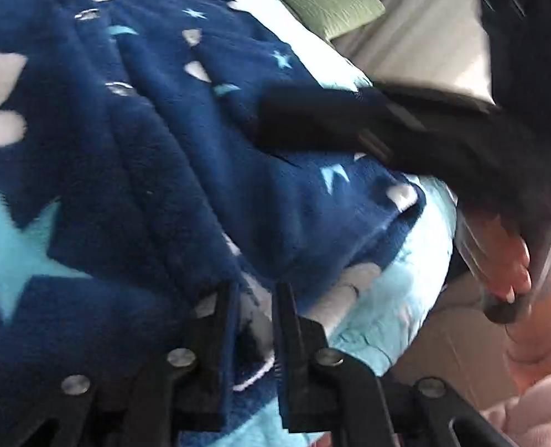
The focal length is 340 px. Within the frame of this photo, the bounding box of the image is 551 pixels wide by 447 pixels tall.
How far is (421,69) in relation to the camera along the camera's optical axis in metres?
1.080

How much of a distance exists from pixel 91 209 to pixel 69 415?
0.247 ft

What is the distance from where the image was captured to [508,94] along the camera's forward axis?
11.1 centimetres

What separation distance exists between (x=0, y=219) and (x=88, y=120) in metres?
0.058

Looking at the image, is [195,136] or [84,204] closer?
[84,204]

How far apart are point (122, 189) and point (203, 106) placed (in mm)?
82

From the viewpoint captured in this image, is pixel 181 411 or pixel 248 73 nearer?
pixel 181 411

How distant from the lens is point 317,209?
178 millimetres

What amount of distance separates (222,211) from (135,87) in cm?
8.3

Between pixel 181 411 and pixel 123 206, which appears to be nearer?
pixel 181 411

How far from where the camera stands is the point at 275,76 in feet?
0.811

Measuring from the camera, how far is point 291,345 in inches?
3.43

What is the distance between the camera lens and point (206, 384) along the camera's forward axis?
0.071m

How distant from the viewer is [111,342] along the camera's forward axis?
3.51 inches

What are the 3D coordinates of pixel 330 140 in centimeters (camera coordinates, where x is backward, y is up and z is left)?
(-11.4, 2.8, -1.9)

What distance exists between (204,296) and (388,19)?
4.342 feet

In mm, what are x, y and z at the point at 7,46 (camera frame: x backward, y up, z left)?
(-119, 92, 140)

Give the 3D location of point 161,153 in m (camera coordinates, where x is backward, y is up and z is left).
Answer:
(-0.130, 0.028, 0.046)

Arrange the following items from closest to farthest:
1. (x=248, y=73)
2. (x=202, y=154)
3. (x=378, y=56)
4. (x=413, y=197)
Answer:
(x=202, y=154), (x=248, y=73), (x=413, y=197), (x=378, y=56)

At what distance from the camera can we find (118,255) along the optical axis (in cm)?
10.6

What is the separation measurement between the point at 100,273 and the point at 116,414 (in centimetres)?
5.1

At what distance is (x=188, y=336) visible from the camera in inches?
3.46

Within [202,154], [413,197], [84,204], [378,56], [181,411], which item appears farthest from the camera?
[378,56]
